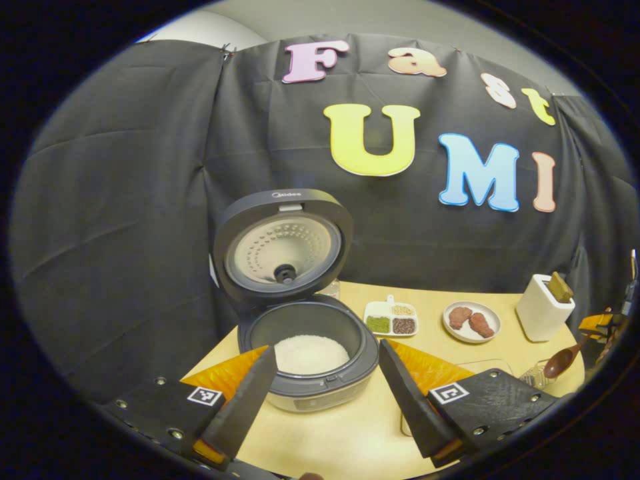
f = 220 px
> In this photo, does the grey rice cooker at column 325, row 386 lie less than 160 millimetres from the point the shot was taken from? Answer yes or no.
no
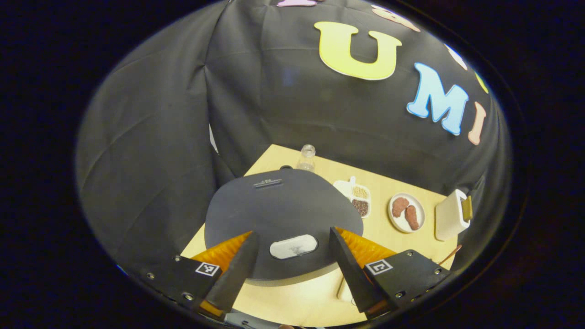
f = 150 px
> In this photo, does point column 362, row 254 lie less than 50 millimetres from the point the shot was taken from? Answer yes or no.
no
